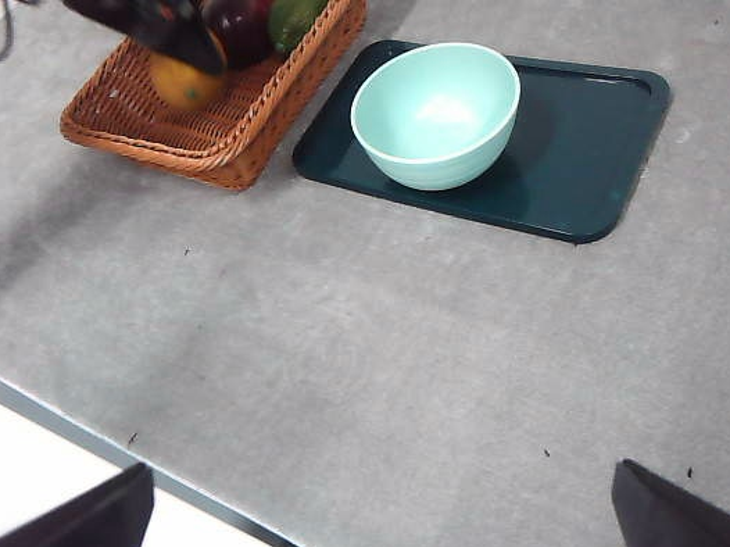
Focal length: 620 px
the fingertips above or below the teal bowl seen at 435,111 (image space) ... Below
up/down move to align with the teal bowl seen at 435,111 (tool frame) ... Up: 5 centimeters
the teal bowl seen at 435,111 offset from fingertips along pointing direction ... 42 centimeters
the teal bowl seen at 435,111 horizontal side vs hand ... Right
